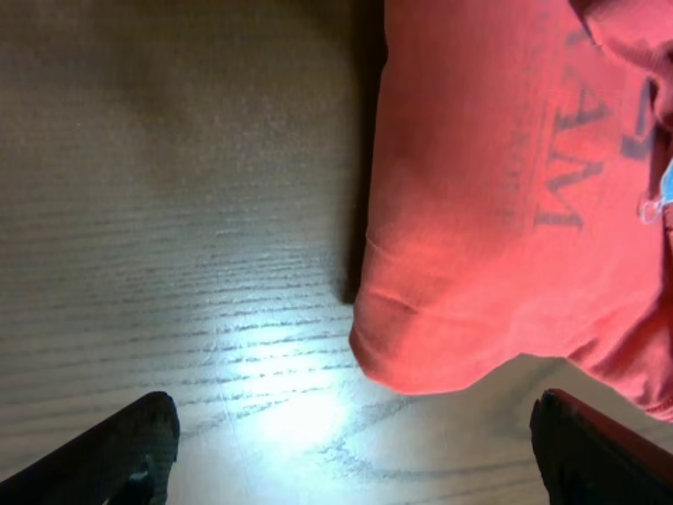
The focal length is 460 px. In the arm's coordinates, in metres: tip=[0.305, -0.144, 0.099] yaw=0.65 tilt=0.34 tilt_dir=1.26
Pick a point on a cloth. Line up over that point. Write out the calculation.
Cloth: at (519, 265)
Going straight down, the gripper lands at: (284, 266)
Gap right in the picture: about 0.072 m
Gap up in the picture: about 0.014 m
Picture right, in the arm's axes = (cos(yaw), sin(yaw)) = (cos(0.65), sin(0.65)) = (0.796, 0.605)
Picture up, in the arm's axes = (-sin(yaw), cos(yaw)) = (-0.605, 0.796)
Move = gap right * picture right + gap up * picture up = 0.072 * (0.796, 0.605) + 0.014 * (-0.605, 0.796) = (0.049, 0.055) m
Goal = tip + move = (0.305, -0.144) + (0.049, 0.055) = (0.354, -0.089) m
Distance to move = sqrt(0.049^2 + 0.055^2) = 0.074 m
Lined up to begin with (within 0.02 m)? 0.074 >= 0.02, so no
